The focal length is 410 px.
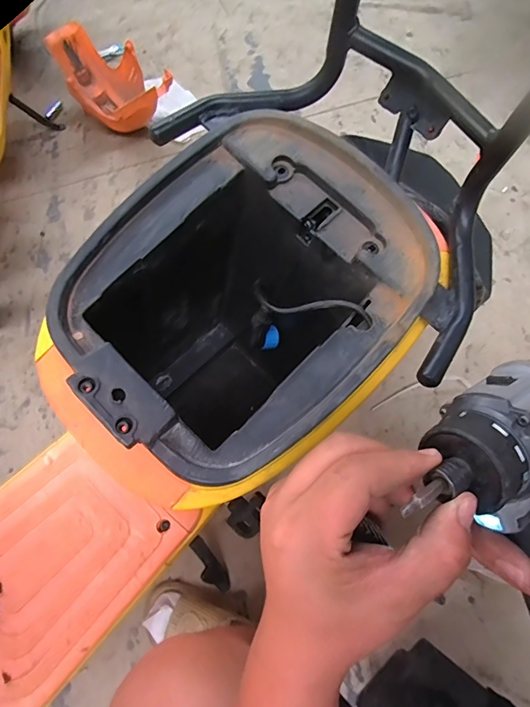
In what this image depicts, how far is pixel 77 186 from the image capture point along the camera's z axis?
1280 mm

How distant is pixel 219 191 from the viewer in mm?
371

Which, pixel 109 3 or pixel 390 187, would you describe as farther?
pixel 109 3

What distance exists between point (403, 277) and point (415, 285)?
0.47 inches

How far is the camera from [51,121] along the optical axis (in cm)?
143.2

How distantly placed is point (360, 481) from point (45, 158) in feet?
5.137

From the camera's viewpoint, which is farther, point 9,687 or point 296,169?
point 9,687

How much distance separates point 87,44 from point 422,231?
1.566 meters

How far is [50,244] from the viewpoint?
3.886 ft

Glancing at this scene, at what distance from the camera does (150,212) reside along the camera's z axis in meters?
0.359

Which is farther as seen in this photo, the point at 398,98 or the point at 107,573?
the point at 107,573

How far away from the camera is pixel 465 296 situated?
340 millimetres

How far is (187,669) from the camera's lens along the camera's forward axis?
30.4 cm

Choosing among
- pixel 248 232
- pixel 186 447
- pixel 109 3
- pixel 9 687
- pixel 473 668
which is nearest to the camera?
pixel 186 447

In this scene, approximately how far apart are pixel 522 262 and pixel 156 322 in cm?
104.3

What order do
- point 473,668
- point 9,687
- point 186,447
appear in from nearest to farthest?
point 186,447 < point 9,687 < point 473,668

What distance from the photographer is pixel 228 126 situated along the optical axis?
1.182 feet

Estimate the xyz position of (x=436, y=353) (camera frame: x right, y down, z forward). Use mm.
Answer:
(137, 0, 325)

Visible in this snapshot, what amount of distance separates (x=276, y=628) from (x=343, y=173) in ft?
1.143

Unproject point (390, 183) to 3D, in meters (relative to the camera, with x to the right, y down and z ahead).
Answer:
(0.108, -0.147, 0.352)

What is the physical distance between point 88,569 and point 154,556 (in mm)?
89

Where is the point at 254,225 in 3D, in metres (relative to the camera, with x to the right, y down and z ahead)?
(-0.011, -0.131, 0.415)

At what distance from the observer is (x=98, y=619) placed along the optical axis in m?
0.553
